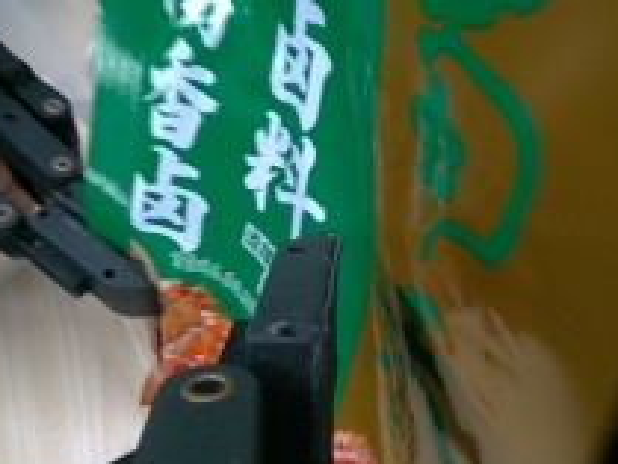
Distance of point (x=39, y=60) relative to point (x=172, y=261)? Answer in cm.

Around 21.7 centimetres

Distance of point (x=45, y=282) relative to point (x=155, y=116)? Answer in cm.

Around 17.1 centimetres

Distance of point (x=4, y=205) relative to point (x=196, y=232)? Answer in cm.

Around 6.0 centimetres

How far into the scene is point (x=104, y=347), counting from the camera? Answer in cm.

Around 27.8 centimetres

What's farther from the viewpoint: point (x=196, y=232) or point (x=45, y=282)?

Point (x=45, y=282)

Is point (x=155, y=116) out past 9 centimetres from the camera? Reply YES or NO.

YES

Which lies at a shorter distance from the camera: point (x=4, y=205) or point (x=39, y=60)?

Point (x=4, y=205)

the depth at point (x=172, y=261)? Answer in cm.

Around 18.3 centimetres

